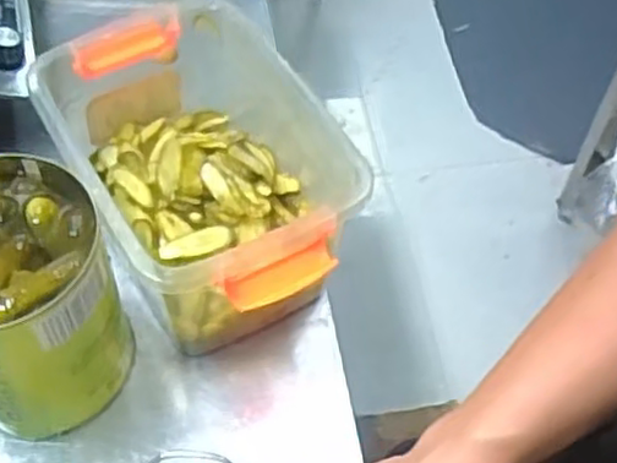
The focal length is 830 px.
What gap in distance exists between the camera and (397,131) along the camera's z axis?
187.4 centimetres

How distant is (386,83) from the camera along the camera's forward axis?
195.1 cm

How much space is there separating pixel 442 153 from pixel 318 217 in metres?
1.27

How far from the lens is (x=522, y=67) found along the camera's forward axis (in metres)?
2.02

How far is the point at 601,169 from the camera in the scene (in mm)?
1482

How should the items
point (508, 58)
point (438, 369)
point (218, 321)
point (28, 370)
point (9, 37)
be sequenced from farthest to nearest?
1. point (508, 58)
2. point (438, 369)
3. point (9, 37)
4. point (218, 321)
5. point (28, 370)

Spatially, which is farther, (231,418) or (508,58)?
(508,58)

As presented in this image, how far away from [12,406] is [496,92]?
1.56 metres

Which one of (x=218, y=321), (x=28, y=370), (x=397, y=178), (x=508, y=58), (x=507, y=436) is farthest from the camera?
(x=508, y=58)

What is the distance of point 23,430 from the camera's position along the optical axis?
64.0cm

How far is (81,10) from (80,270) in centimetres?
51.1

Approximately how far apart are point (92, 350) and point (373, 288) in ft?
3.52

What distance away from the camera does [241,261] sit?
1.955 feet

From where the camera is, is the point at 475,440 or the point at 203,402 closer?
the point at 475,440

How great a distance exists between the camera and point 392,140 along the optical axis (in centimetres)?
185.5

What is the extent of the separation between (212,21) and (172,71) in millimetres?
58

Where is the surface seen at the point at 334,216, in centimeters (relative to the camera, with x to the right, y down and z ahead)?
(1.9, -1.0, 61.5)

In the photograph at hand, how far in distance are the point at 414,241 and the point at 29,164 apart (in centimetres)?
116.7

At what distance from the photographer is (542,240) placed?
5.722 feet

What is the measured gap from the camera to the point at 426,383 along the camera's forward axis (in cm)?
157.4

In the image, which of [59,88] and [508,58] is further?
[508,58]

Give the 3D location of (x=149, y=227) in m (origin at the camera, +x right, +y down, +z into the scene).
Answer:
(-0.135, -0.003, 0.694)

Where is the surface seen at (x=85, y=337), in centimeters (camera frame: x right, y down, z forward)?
(-16.4, 7.7, 59.1)
